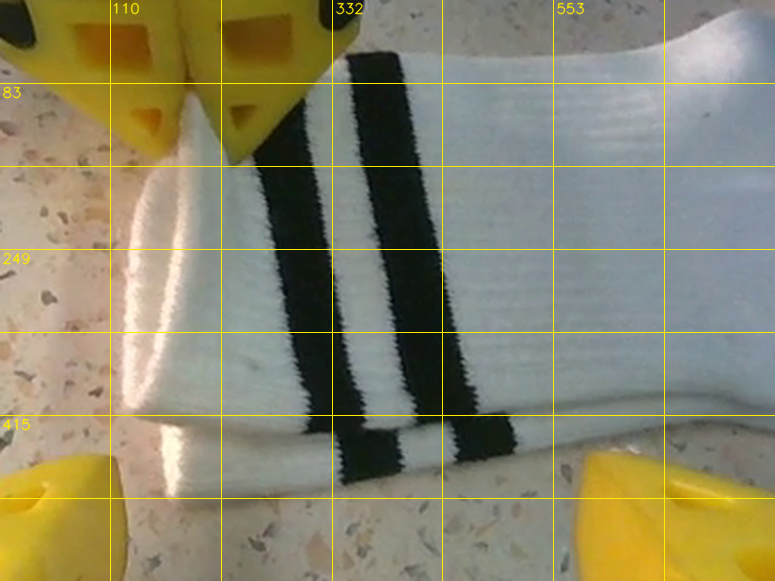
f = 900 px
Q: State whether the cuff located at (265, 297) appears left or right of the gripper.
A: Left.
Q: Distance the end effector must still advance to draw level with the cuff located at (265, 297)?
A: 0.048 meters.
